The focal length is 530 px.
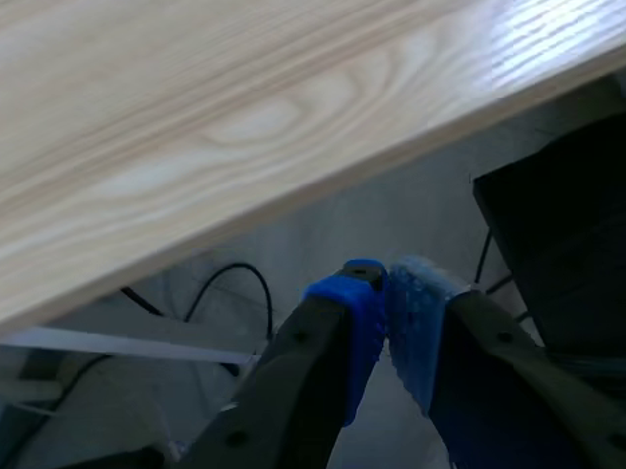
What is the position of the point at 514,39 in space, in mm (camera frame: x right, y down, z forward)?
(67, -65, 173)

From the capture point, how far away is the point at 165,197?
19.4cm

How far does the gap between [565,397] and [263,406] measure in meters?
0.042

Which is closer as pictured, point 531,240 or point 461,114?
point 461,114

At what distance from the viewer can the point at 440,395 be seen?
0.102 m

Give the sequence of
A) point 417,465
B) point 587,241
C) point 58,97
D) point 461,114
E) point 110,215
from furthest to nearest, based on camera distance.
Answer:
point 417,465 → point 587,241 → point 58,97 → point 110,215 → point 461,114

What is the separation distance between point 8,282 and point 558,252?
0.337 metres

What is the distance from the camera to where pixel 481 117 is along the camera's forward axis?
0.176 meters

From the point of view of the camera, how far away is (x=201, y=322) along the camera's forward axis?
0.992 m

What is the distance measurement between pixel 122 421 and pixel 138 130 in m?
0.915

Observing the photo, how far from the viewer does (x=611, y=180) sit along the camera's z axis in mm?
373

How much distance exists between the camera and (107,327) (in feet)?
1.602

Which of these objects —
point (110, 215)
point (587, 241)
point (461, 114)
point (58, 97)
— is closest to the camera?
point (461, 114)

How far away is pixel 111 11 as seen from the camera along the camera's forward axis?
223 mm

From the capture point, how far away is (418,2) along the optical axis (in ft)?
0.611

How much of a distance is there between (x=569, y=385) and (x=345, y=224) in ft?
2.900

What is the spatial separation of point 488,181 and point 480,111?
240mm

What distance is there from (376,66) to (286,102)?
34mm

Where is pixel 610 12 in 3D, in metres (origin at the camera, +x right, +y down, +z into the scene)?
(0.096, -0.072, 0.167)

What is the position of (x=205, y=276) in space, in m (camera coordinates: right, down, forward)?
(-0.201, 0.081, 1.010)

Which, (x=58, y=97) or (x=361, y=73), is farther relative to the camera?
(x=58, y=97)

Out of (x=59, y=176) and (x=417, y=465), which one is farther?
(x=417, y=465)

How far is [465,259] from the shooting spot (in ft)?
2.911
